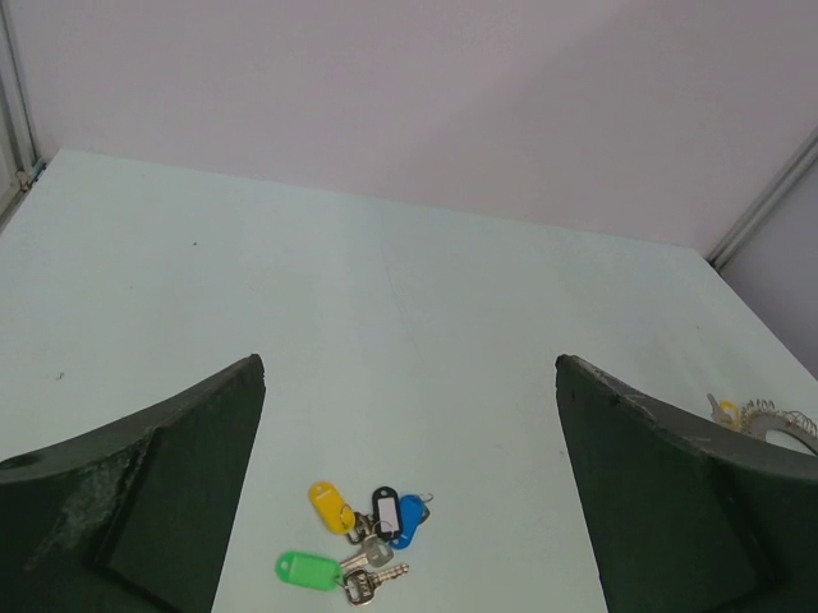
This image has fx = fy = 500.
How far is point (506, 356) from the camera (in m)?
0.599
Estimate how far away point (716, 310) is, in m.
0.838
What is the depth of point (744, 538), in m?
0.065
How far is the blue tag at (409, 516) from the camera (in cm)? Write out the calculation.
Physical size ≈ 4.4 cm
Endpoints: (404, 548), (414, 494)
Size in pixels = √((414 − 404)² + (548 − 494)²) = 55 px
Distance = focal length × physical size ÷ size in pixels = 500 × 4.4 ÷ 55 = 40.0 cm
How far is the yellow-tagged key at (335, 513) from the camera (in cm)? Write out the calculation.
Physical size ≈ 4.5 cm
Endpoints: (314, 486), (349, 530)
Size in pixels = √((349 − 314)² + (530 − 486)²) = 56 px
Distance = focal length × physical size ÷ size in pixels = 500 × 4.5 ÷ 56 = 40.2 cm
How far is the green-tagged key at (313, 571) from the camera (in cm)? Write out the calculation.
Physical size ≈ 4.8 cm
Endpoints: (276, 564), (340, 577)
Size in pixels = √((340 − 276)² + (577 − 564)²) = 65 px
Distance = focal length × physical size ÷ size in pixels = 500 × 4.8 ÷ 65 = 36.9 cm
